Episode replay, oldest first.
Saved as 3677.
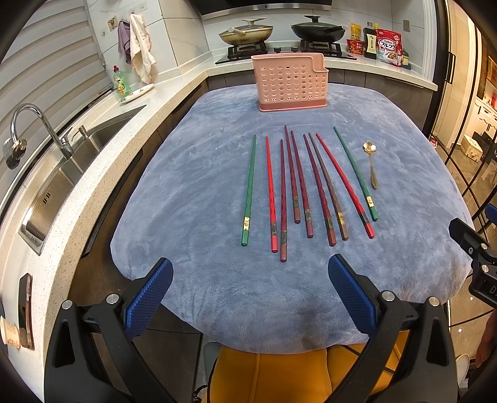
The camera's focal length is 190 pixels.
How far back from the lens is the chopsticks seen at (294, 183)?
28.2 cm
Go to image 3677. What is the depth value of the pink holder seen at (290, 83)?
38.6 cm
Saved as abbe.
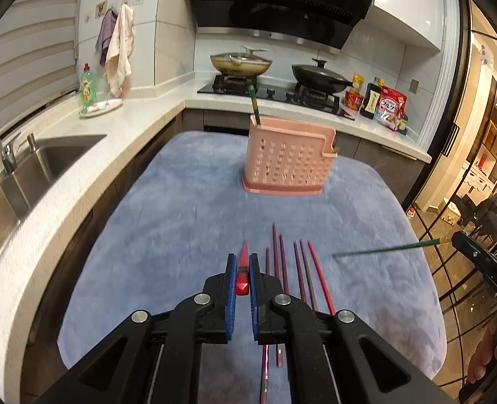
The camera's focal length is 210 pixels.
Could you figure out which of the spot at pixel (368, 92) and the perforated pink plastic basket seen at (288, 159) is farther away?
The spot at pixel (368, 92)
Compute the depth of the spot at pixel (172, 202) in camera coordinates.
37.2 cm
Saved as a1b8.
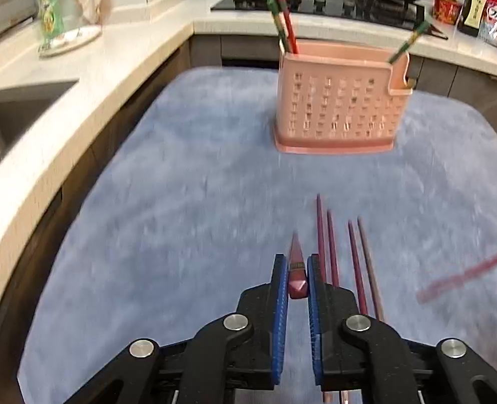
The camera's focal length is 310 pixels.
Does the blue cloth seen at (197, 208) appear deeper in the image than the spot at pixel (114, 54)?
No
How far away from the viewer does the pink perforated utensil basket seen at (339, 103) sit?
36.9 cm
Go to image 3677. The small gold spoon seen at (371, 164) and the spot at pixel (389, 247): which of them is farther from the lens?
The small gold spoon seen at (371, 164)
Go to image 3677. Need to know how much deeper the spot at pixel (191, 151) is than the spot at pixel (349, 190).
11.8 cm
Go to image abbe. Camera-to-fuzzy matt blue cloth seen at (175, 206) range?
36.5 cm
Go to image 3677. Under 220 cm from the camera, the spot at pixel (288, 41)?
Yes
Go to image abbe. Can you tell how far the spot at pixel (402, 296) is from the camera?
27.4 cm
